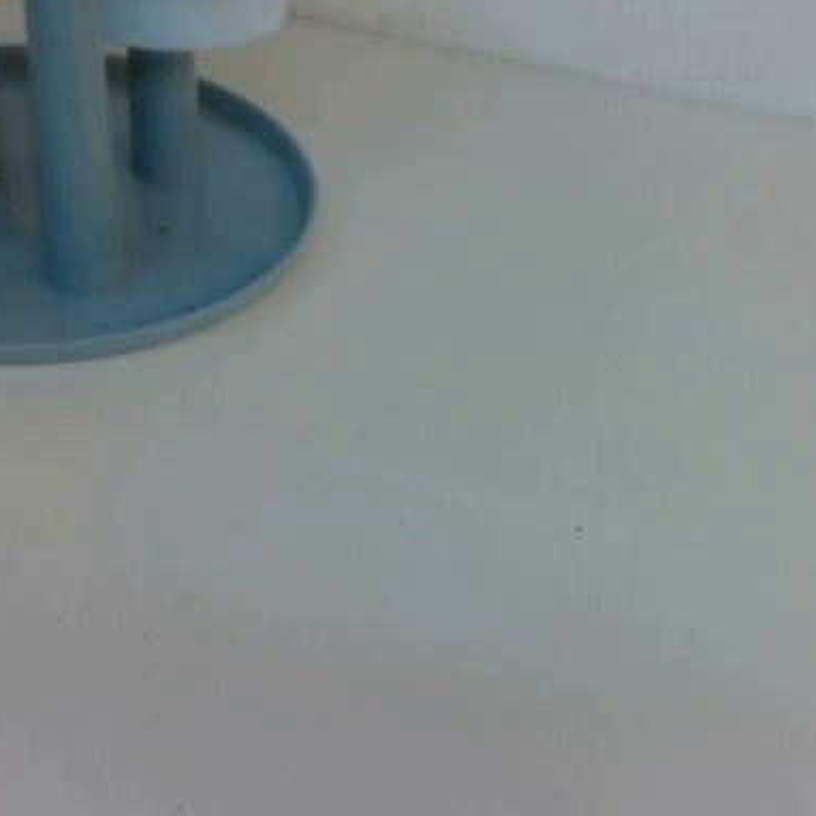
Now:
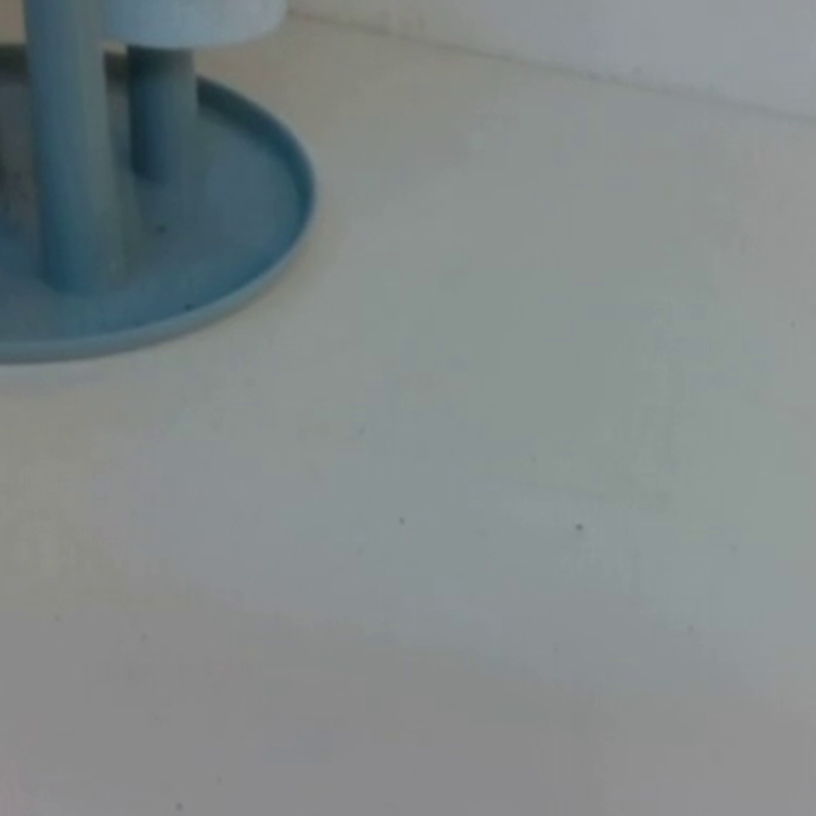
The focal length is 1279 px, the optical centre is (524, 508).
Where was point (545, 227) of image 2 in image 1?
[545, 230]
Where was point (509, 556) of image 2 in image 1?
[508, 559]
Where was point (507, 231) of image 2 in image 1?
[507, 234]
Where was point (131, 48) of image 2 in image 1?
[132, 50]
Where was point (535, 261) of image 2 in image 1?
[534, 264]
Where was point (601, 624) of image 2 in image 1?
[599, 628]
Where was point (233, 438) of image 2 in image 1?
[233, 441]
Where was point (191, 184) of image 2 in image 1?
[191, 186]
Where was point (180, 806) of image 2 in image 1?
[179, 808]
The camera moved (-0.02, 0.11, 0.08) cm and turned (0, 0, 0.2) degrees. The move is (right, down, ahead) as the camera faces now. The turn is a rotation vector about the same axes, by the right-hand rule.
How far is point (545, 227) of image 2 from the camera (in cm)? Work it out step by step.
Match in image 1: (545, 230)
Lens distortion: small
Corrected for the turn = (545, 230) rotated by (0, 0, -0.2) degrees = (544, 230)
Parallax in y = 230 - 227 = 3 px, too small to triangulate
Depth by eye ≈ 46.8 cm
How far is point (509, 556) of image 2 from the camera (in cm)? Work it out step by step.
Match in image 1: (508, 559)
Lens distortion: small
Corrected for the turn = (508, 559) rotated by (0, 0, -0.2) degrees = (508, 559)
Parallax in y = 559 - 556 = 3 px, too small to triangulate
Depth by eye ≈ 33.6 cm
